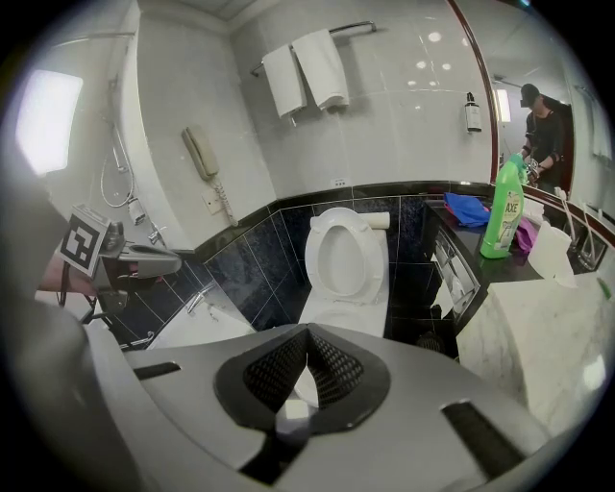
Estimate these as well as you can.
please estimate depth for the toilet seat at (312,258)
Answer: 66.0 centimetres
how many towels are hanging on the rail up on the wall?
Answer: Two towels are hanging on the rail.
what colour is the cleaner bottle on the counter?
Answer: The cleaner bottle is green.
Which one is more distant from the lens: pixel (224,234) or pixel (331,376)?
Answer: pixel (224,234)
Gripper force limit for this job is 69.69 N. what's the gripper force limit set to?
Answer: 69.69 N
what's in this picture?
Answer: A wide-angle wrist-camera view of a bathroom with a toilet, a shower area, a wall phone and a counter with cleaning items, plus a gripper in the foreground.
